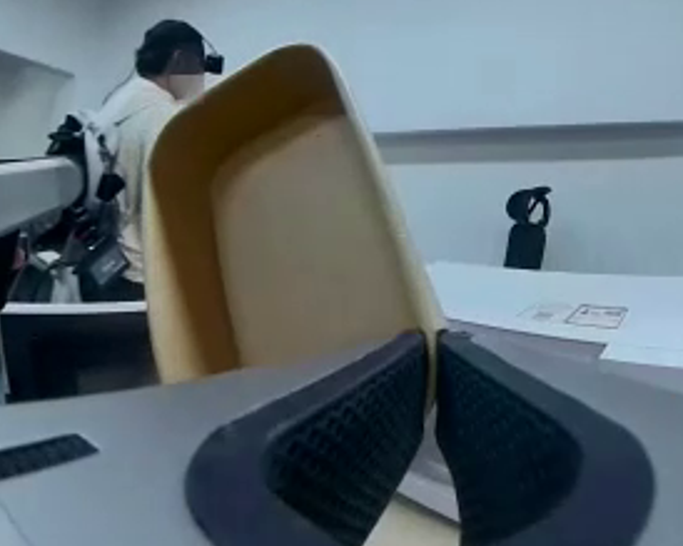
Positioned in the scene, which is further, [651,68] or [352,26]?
[352,26]

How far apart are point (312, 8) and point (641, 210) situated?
2.21 m

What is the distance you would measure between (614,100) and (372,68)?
129.0 centimetres

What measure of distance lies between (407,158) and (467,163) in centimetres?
33.5

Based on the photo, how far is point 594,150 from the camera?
150.7 centimetres

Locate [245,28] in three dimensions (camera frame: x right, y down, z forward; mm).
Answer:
(-718, -1535, 2162)

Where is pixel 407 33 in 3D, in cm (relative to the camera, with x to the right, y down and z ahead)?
(30.9, -125.1, 169.7)

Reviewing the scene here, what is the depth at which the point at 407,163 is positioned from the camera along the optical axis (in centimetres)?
196.1

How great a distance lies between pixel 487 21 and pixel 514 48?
0.22 m

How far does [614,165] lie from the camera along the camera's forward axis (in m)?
1.48

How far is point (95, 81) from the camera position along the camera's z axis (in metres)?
2.98

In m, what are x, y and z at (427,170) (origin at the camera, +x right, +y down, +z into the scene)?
(0.449, -0.529, 1.921)

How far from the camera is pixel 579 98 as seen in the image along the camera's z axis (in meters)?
1.39

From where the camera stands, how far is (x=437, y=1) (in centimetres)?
158.5

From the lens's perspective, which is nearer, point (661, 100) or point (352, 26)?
point (661, 100)

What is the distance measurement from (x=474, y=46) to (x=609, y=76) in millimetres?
709

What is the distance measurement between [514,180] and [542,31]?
795 millimetres

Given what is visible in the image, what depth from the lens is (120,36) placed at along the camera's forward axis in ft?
9.10

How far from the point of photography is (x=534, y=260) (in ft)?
4.27

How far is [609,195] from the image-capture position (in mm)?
1526
